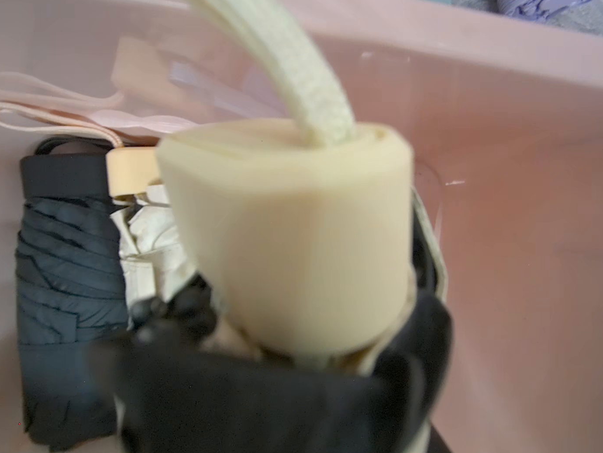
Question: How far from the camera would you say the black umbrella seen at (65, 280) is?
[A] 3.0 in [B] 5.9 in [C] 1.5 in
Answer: [B] 5.9 in

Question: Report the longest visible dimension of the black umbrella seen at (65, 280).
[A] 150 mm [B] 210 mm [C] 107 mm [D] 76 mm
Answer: [A] 150 mm

